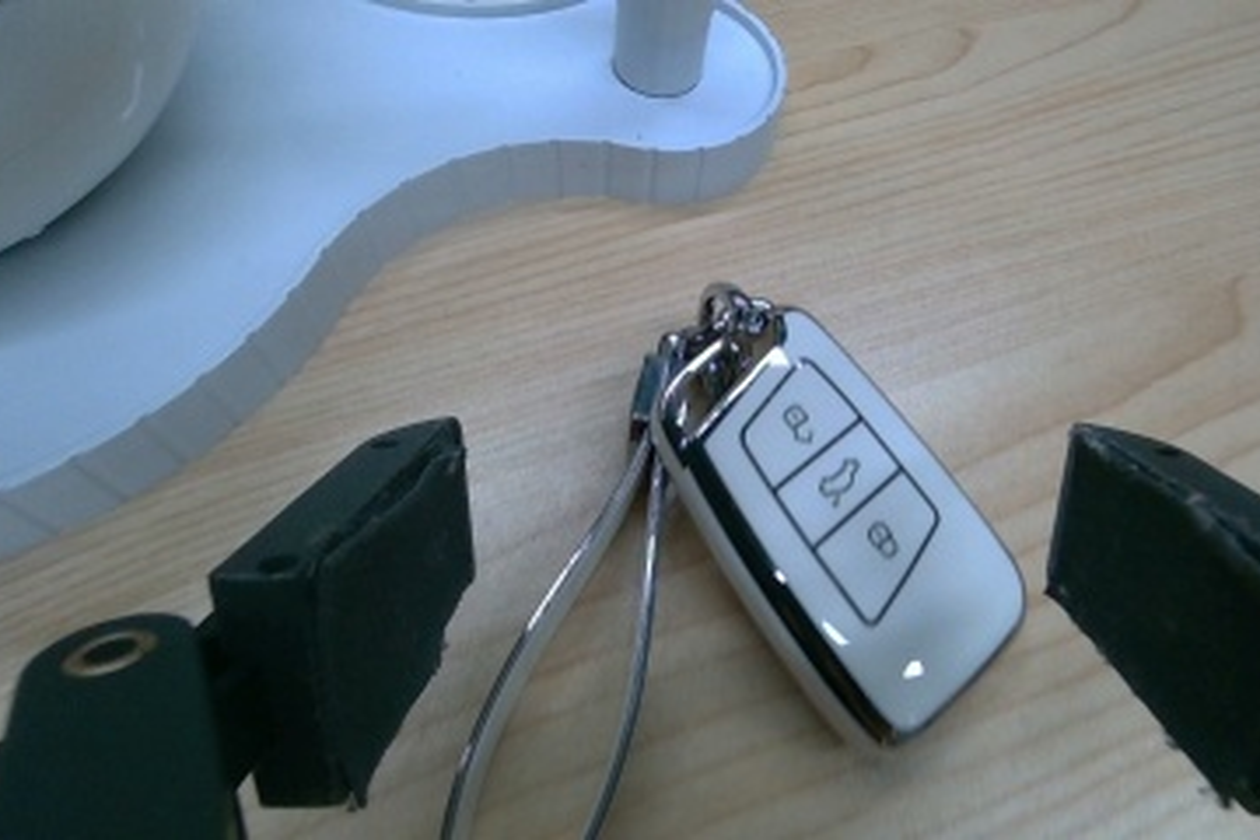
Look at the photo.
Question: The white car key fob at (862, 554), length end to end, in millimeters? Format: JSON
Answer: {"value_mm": 66}

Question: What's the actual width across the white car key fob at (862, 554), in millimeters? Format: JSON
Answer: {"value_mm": 38}

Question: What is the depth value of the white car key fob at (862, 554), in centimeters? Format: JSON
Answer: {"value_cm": 11.4}

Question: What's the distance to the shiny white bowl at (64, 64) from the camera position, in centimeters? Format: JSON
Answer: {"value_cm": 9.4}

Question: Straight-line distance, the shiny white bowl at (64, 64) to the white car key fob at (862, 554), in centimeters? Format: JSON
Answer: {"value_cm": 12.4}

